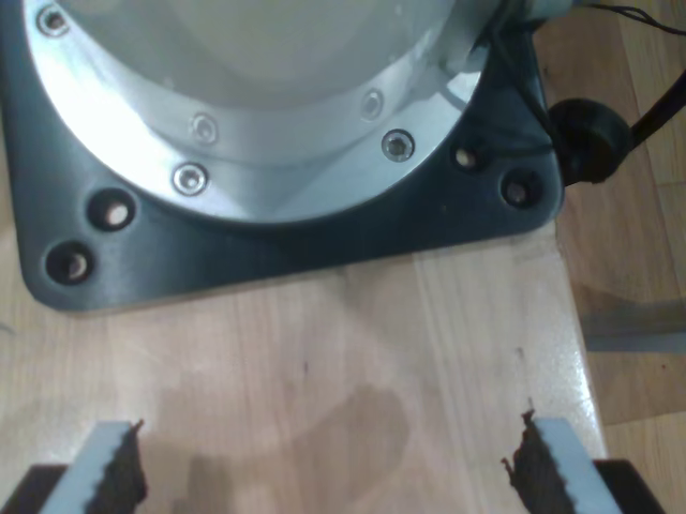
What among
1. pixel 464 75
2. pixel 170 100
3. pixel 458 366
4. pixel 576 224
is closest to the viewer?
pixel 170 100

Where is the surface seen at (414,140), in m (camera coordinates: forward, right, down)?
(0.146, 0.016, -0.027)

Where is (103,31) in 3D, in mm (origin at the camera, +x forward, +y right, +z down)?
(88, -32, -31)

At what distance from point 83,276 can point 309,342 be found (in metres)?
0.062

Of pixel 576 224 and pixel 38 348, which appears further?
pixel 576 224

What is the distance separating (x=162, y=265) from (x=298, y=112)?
0.084m

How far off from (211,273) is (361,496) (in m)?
0.072

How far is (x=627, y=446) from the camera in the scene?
3.075 ft

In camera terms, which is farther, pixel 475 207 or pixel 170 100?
pixel 475 207

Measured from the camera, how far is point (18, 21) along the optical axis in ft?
0.573

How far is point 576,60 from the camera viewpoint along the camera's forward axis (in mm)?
1003

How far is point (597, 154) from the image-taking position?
187 mm

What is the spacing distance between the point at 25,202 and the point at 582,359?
15.6cm

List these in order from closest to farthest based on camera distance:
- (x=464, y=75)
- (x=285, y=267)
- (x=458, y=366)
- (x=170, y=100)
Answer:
(x=170, y=100), (x=464, y=75), (x=285, y=267), (x=458, y=366)

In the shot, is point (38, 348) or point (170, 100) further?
point (38, 348)

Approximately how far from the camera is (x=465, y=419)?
0.181 m

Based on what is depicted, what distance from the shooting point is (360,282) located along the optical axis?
0.601ft

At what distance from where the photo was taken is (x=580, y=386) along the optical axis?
18.5cm

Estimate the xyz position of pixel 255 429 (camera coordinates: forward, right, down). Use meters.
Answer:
(0.176, -0.024, 0.045)

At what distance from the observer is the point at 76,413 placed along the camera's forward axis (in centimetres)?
17.2

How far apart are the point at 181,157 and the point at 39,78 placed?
63 millimetres

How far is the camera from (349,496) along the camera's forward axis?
177 millimetres

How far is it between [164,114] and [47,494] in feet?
0.221
